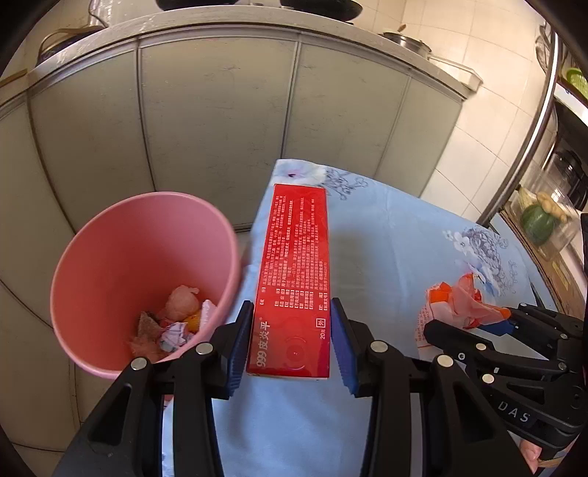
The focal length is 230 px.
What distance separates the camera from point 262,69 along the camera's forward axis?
0.423m

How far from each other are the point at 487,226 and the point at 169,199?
0.649m

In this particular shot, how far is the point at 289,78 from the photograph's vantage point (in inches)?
18.14

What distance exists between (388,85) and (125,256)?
80.1cm

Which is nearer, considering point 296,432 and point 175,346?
point 296,432

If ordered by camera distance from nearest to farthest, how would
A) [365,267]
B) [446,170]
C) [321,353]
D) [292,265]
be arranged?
1. [321,353]
2. [292,265]
3. [365,267]
4. [446,170]

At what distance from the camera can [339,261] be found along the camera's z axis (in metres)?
0.228

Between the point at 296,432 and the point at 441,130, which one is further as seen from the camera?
the point at 441,130

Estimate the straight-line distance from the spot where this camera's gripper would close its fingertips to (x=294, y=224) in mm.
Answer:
53

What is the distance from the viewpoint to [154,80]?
345 mm

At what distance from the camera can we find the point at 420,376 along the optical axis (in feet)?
0.212

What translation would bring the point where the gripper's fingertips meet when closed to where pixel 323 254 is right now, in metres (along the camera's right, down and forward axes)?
(0.019, -0.032, 0.005)

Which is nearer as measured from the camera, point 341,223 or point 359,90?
point 341,223

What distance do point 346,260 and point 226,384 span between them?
0.187 m

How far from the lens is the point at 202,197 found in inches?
26.05

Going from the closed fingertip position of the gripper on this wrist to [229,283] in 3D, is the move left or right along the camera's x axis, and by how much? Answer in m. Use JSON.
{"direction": "left", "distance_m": 0.050}

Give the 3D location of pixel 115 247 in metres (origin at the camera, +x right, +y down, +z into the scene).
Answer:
(-0.240, -0.003, 0.239)

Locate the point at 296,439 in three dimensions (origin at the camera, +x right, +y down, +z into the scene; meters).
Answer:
(0.003, 0.131, 0.115)

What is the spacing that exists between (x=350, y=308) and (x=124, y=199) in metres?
0.701

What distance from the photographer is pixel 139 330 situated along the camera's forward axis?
11.12 inches

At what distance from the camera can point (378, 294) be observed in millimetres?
209

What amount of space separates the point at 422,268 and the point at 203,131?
577mm

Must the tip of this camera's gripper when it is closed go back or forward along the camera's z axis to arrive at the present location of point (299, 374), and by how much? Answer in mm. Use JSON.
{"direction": "back", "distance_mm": 34}

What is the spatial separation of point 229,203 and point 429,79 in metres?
0.845

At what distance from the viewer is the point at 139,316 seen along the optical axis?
12.20 inches

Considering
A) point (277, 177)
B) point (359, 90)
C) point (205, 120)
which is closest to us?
point (277, 177)

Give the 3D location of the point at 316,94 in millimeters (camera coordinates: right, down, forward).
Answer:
(65, -426, 517)
